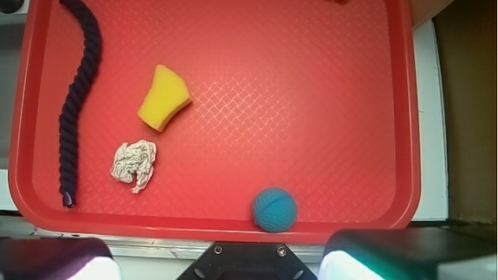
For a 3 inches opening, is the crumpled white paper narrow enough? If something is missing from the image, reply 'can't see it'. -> Yep.
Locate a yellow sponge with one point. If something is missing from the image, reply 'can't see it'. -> (162, 97)
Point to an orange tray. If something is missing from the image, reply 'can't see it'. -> (307, 115)
